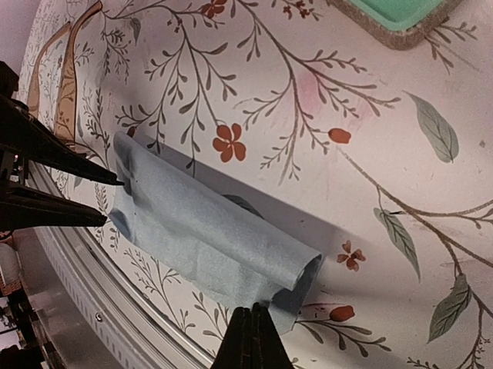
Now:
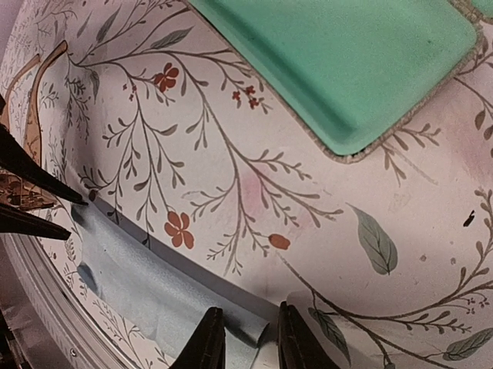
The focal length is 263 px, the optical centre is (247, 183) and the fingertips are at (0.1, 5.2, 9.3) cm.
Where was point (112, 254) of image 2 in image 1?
[148, 191]
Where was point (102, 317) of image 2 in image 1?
[134, 267]
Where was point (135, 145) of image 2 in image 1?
[181, 70]
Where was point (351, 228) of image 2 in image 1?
[410, 115]
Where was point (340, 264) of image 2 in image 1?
[404, 153]
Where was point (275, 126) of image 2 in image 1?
[327, 30]
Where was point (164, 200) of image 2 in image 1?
[213, 115]
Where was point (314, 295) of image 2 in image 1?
[379, 192]
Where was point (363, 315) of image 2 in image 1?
[432, 212]
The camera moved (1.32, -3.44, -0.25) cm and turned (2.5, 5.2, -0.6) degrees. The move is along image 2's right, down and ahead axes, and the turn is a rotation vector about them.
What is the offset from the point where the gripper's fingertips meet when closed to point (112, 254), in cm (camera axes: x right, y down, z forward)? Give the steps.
In image 1: (148, 191)
Lens distortion: too large to triangulate
Depth ≈ 13.8 cm
Right of the camera ≈ -8.1 cm
Down from the camera ≈ 4.3 cm
Offset = (right, down, depth) - fingertips = (-8.1, 4.3, 13.8) - (0.1, 5.2, 9.3) = (-8.2, -0.9, 4.5) cm
If I closed now, would that point be between the fingertips? no
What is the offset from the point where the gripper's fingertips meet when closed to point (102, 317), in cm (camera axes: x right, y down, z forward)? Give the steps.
In image 1: (134, 267)
Lens distortion: too large to triangulate
Depth ≈ 15.7 cm
Right of the camera ≈ -10.8 cm
Down from the camera ≈ 10.0 cm
Offset = (right, down, depth) - fingertips = (-10.8, 10.0, 15.7) - (0.1, 5.2, 9.3) = (-10.9, 4.8, 6.4) cm
If I closed now, would that point be between the fingertips? no
